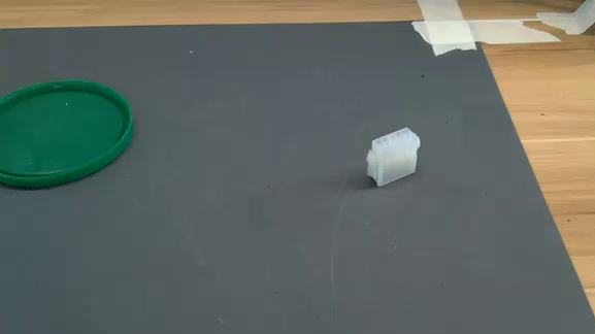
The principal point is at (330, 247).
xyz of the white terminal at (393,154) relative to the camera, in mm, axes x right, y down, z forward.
(33, -49, 327)
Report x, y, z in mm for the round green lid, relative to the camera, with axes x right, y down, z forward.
(-150, -67, 358)
